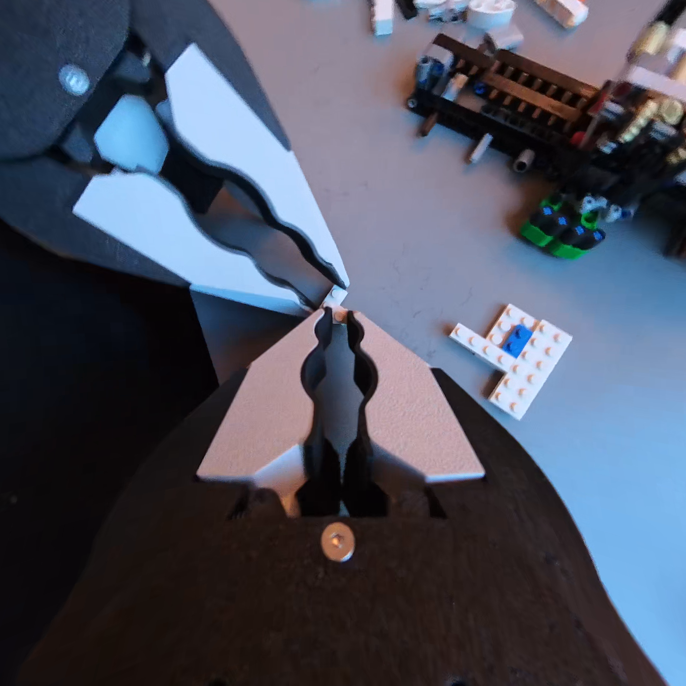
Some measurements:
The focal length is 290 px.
I'd like the distance from the camera to the long black technic build at (520,96). (Unit: centimetres) Round it. Digits only. Answer: 14
If you measured straight from the flat white plate assembly at (527,371) to the point at (563,591) with a ruler, what would you get? (Unit: centimetres) Round it. Digits only. Answer: 11
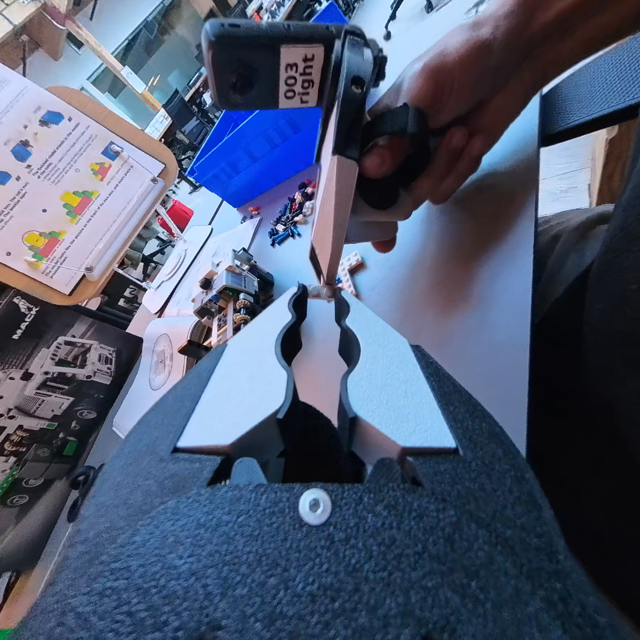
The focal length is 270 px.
I'd like the distance from the camera to the point at (363,7). (Unit: centimetres) Round it. Digits only. Answer: 340
If you measured straight from the blue bin at (256,156) to the wooden board at (168,169) with a ruler, what would you get? (Unit: centimetres) Round it. Digits only. Answer: 20
